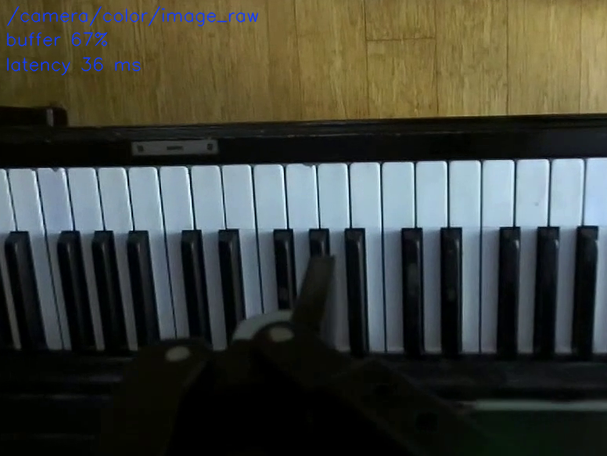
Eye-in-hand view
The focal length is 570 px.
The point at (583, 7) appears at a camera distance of 100.3 cm.
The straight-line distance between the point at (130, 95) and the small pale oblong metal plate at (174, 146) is 81.1 cm.
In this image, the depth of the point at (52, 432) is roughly 41.2 cm.
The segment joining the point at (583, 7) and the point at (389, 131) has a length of 80.7 cm.
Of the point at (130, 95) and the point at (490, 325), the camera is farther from the point at (130, 95).
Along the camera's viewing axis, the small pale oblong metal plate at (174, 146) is 45.5 cm out.
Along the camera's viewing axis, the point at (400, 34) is 107.8 cm out.
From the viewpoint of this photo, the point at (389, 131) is 42.7 cm away.
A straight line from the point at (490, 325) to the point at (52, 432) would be 31.0 cm long.
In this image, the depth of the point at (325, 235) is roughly 42.2 cm.
